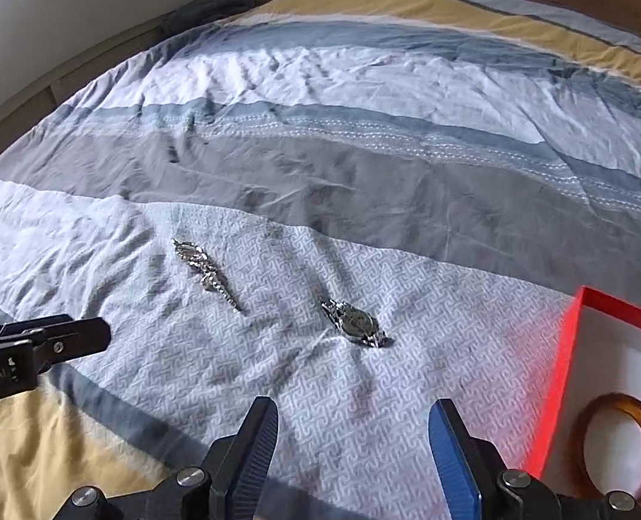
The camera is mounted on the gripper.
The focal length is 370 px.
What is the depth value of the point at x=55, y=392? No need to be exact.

0.22 m.

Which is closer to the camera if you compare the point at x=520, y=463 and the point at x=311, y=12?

The point at x=520, y=463.

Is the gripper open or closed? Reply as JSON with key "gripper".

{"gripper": "open"}

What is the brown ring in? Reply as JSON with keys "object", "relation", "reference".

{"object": "brown ring", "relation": "in", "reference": "red-edged box"}

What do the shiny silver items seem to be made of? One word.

Metal

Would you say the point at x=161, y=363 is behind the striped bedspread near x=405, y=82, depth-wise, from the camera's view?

No.

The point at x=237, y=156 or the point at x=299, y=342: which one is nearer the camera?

The point at x=299, y=342.

